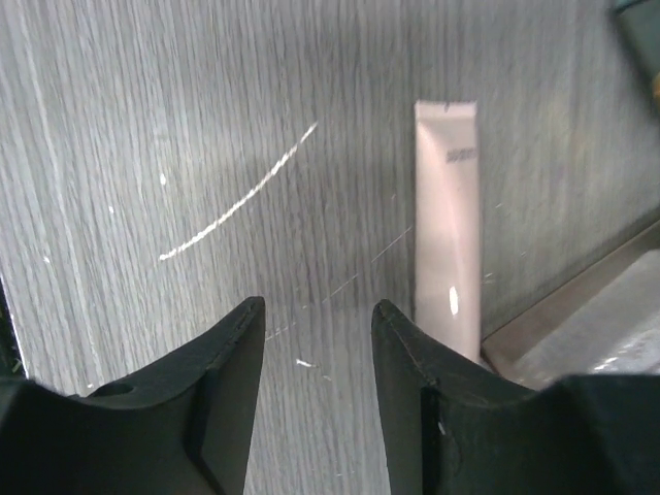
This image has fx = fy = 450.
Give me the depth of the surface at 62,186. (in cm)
About 16.4 centimetres
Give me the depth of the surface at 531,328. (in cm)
About 18.6 centimetres
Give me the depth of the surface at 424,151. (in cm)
About 16.5 centimetres
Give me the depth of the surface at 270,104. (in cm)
About 16.3 centimetres
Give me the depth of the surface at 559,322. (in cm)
About 18.0 centimetres
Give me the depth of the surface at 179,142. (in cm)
About 16.4 centimetres
